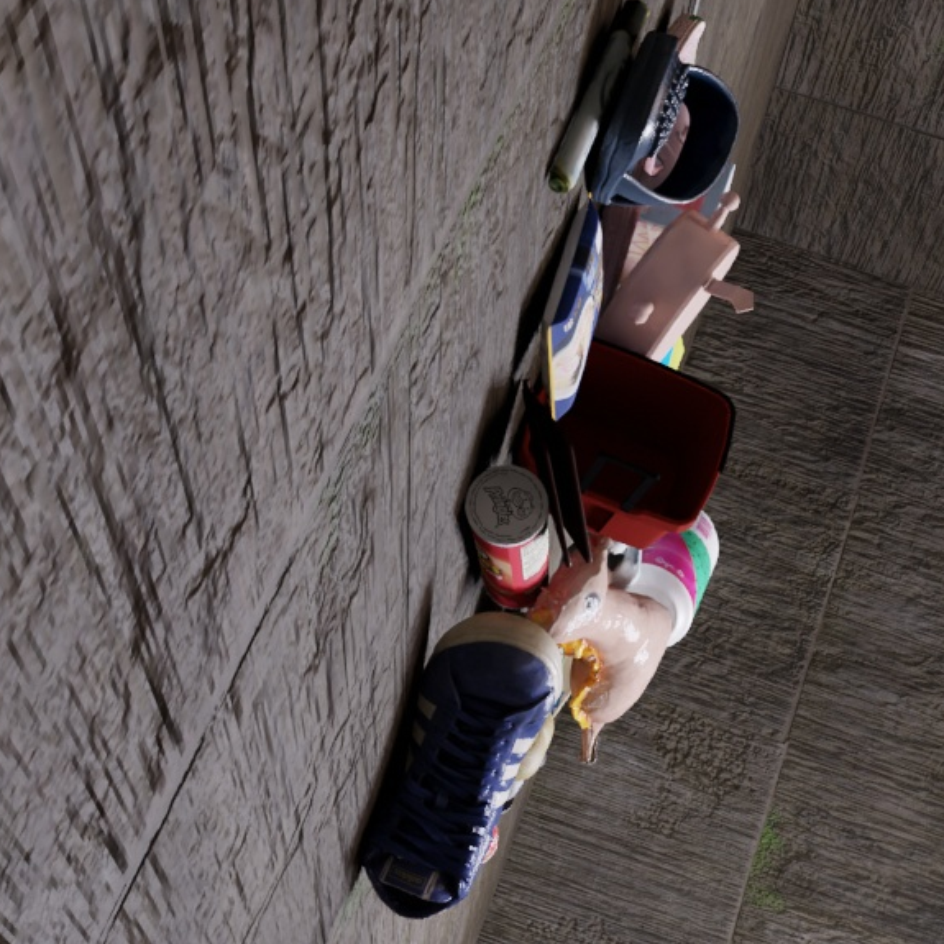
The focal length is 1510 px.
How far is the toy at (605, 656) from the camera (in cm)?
119.3
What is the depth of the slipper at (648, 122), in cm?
96.9
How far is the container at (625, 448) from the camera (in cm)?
109.2
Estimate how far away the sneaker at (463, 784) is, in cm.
98.3
